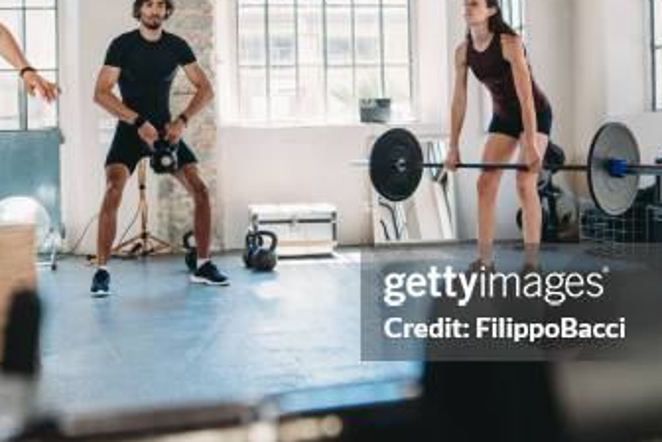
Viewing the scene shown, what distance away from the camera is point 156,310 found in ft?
15.2

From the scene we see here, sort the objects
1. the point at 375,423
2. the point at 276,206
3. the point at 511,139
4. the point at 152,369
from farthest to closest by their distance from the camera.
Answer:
the point at 276,206, the point at 511,139, the point at 152,369, the point at 375,423

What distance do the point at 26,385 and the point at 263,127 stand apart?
7.86 meters

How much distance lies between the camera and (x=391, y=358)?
140 inches

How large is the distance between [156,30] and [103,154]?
2.70 metres

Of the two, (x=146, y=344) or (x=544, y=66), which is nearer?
(x=146, y=344)

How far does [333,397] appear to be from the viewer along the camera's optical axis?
0.65 m

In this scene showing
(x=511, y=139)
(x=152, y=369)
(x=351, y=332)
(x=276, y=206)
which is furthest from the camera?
(x=276, y=206)

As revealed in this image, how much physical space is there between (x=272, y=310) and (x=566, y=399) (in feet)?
13.8

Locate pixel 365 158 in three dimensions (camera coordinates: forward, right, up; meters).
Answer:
(8.47, 0.34, 0.62)

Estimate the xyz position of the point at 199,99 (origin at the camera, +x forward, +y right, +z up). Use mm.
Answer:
(5647, -892, 824)

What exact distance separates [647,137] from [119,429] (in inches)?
322

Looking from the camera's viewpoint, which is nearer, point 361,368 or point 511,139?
point 361,368

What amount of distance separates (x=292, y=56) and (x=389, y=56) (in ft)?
3.57

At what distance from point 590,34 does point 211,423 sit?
875 cm

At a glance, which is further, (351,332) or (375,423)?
(351,332)

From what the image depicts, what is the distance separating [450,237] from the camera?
28.0 ft

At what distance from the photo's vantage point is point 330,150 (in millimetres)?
8524

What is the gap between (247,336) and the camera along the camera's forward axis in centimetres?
394

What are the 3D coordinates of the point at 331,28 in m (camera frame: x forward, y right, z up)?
(9.14, 0.01, 2.10)

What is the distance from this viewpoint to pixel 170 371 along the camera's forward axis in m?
3.24

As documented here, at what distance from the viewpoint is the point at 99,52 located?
7812mm

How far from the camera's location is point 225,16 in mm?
8715
